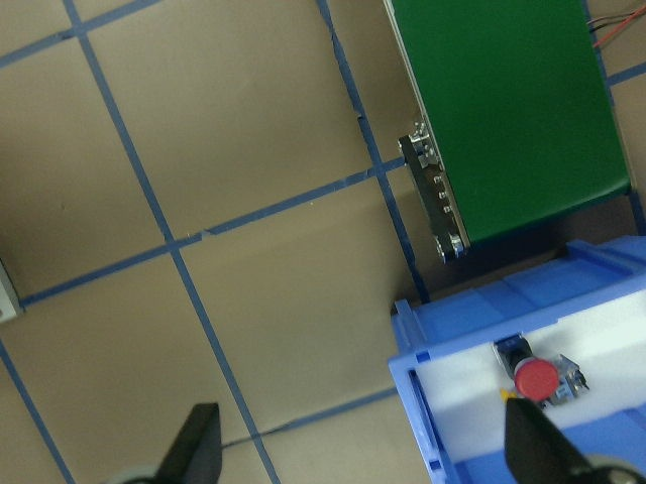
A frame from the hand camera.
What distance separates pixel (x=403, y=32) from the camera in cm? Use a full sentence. Measured from the camera, pixel (x=403, y=32) is 39.8 cm away.
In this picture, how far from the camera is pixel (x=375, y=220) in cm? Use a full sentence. Pixel (x=375, y=220) has a depth from the camera of 50.2 cm.
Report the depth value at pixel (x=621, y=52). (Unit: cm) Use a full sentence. Along the camera's viewing axis, pixel (x=621, y=52) is 46.3 cm out.
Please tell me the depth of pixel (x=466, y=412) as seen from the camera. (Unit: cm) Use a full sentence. The depth at pixel (x=466, y=412) is 50.6 cm.
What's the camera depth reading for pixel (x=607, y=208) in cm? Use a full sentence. By my estimate, pixel (x=607, y=208) is 48.9 cm from the camera.
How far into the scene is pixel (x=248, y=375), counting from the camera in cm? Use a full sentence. Looking through the camera, pixel (x=248, y=375) is about 53.9 cm away.
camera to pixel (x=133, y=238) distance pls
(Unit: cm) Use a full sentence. Measured from the camera, pixel (x=133, y=238) is 51.5 cm away.
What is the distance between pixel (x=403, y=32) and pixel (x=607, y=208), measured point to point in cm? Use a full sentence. The direct distance between pixel (x=403, y=32) and pixel (x=607, y=208) works out to 28.4 cm.
